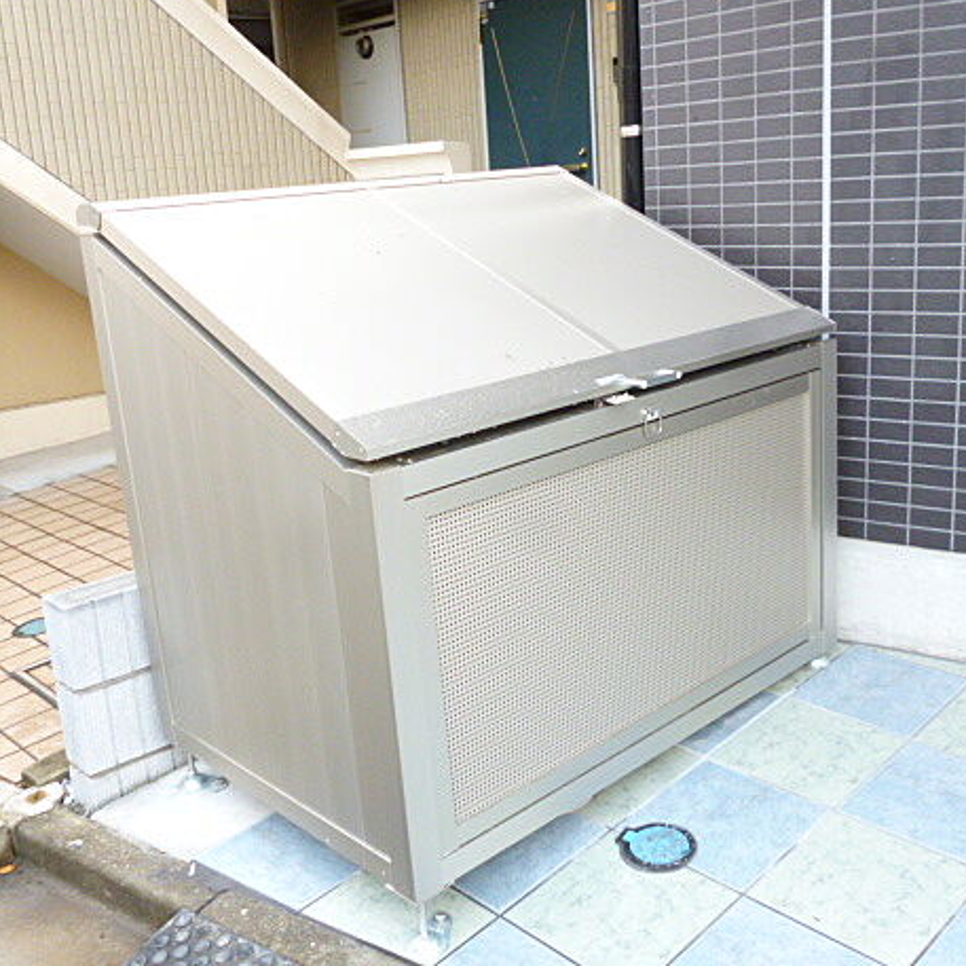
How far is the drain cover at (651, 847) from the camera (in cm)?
206.7
